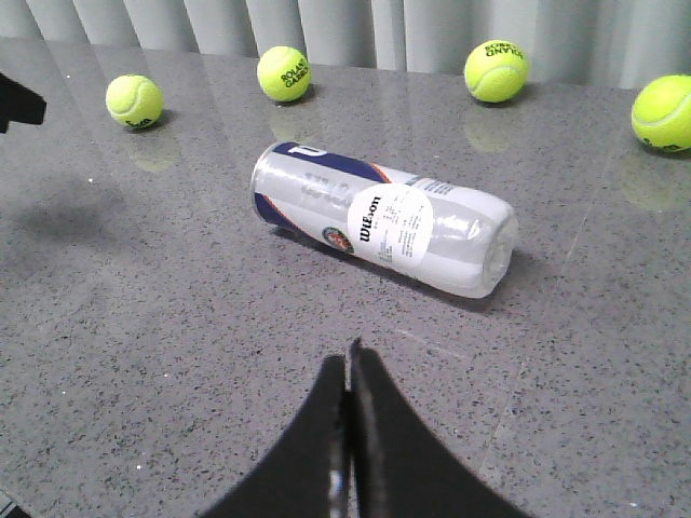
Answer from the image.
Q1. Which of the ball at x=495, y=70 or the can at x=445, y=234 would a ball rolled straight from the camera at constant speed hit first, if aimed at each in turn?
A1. The can

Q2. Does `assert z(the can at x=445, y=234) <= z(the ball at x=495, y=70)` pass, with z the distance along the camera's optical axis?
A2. Yes

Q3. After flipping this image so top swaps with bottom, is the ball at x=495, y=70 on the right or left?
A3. Right

